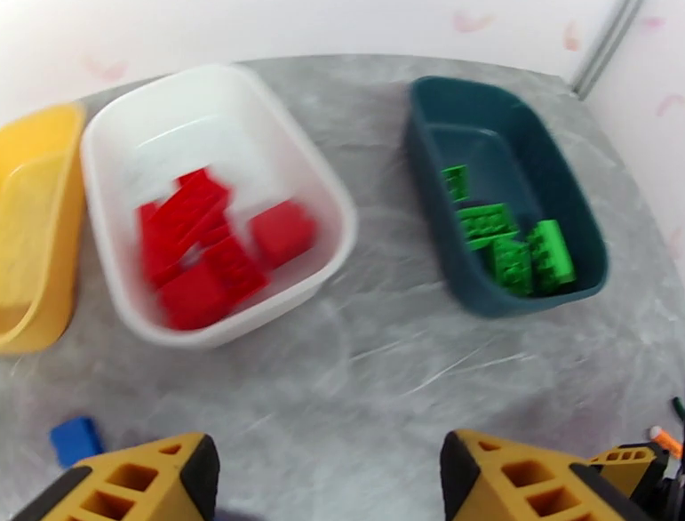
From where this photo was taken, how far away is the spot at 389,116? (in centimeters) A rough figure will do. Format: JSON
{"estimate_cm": 39}

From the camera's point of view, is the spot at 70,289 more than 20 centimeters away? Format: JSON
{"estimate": true}

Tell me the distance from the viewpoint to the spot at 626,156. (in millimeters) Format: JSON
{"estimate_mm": 495}

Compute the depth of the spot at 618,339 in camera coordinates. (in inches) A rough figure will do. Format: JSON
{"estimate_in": 12}

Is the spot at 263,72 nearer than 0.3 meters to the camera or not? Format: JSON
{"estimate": false}

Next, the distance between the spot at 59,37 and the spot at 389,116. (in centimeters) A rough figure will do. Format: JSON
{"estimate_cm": 41}

